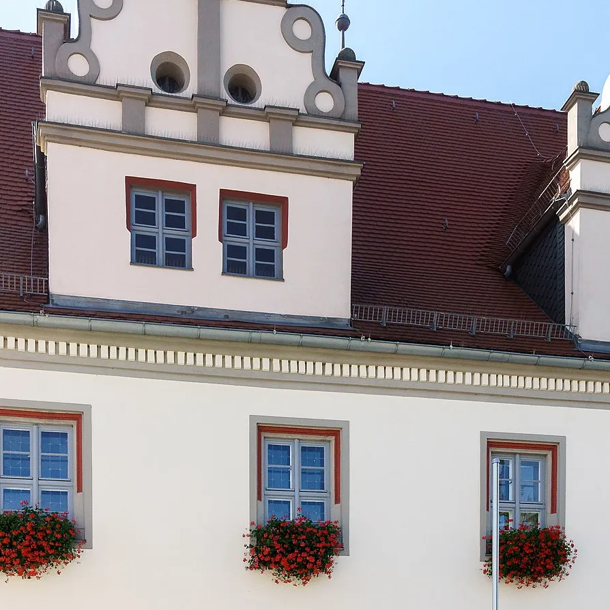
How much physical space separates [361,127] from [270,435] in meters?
4.30

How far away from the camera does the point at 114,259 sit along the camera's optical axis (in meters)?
11.2

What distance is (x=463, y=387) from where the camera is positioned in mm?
12016

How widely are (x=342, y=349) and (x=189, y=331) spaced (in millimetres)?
1815

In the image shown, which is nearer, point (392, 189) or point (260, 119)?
point (260, 119)

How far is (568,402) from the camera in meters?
12.4

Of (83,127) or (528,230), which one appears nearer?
(83,127)

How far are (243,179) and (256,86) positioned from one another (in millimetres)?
1182

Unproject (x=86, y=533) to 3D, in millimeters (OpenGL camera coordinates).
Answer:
(-2342, -2454, -10480)

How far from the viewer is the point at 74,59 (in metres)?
11.4

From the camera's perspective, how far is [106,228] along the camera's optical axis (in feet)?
37.0

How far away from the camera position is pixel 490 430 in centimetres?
1205

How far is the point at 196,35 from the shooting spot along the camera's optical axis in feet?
39.1

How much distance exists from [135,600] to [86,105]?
5.52 m

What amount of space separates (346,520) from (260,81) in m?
5.29

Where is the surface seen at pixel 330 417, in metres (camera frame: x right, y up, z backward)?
(0.30, -1.32, -11.50)

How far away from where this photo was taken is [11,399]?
10.5 m

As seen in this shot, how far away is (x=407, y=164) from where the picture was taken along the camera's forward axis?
15.4 meters

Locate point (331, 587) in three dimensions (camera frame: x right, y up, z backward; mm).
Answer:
(309, -3222, -11070)

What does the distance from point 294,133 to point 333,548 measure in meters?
4.91
